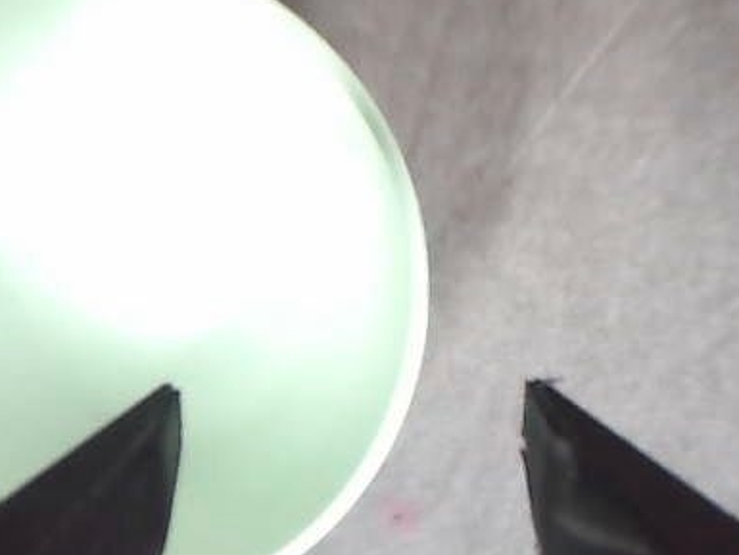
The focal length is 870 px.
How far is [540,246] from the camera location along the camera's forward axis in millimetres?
218

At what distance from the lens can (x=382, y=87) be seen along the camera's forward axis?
8.43 inches

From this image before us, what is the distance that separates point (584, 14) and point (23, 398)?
0.173m

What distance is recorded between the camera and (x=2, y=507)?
9.0 centimetres

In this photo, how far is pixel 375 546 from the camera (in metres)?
0.236

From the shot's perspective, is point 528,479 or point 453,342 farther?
point 453,342

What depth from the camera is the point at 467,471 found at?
0.755ft

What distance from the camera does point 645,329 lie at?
0.220 metres

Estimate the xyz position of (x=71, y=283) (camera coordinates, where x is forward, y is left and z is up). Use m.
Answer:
(0.230, 0.079, -0.001)

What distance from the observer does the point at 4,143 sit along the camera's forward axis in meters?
0.222

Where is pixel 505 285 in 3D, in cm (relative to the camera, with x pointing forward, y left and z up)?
(22.1, -3.4, -0.2)

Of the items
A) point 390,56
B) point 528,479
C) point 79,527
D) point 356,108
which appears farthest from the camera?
point 390,56

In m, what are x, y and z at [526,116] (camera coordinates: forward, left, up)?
(0.213, -0.039, 0.040)

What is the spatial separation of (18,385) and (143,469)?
14.0 cm

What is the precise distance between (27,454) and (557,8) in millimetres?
174

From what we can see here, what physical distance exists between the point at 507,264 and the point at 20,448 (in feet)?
0.435

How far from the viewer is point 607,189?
21.4 centimetres

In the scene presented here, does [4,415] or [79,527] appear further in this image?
[4,415]

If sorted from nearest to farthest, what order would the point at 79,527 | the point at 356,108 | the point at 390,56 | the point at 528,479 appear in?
the point at 79,527 → the point at 528,479 → the point at 356,108 → the point at 390,56

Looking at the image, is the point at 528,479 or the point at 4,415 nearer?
the point at 528,479

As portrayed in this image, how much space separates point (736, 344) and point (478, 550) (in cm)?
8.3

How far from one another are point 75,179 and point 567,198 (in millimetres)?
126

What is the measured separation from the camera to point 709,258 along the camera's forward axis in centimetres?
21.6
